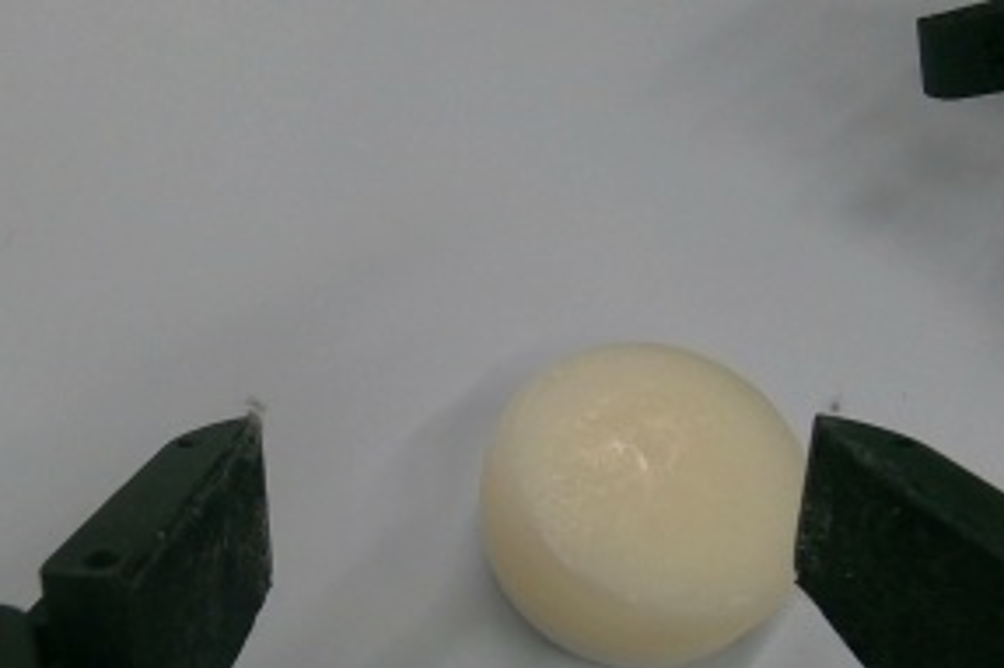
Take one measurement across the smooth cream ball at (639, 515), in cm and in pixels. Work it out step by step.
Physical size ≈ 6.7 cm
Edge pixels: (624, 666), (656, 346)
Size in the image = √((656 − 624)² + (666 − 346)²) = 322 px
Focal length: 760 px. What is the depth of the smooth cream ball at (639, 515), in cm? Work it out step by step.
Distance = focal length × physical size / size in the image = 760 × 6.7 / 322 = 15.8 cm
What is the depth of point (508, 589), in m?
0.149
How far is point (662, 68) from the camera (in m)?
0.282
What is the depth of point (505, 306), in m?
0.213
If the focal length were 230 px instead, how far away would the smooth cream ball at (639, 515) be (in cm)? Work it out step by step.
Distance = focal length × physical size / size in the image = 230 × 6.7 / 322 = 4.8 cm
